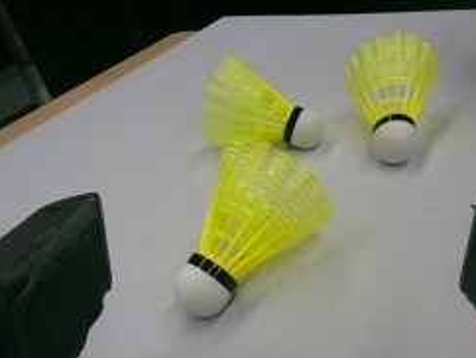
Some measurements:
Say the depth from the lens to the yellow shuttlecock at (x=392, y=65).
27.4 centimetres.

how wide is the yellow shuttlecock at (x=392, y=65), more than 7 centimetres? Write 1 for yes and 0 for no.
0

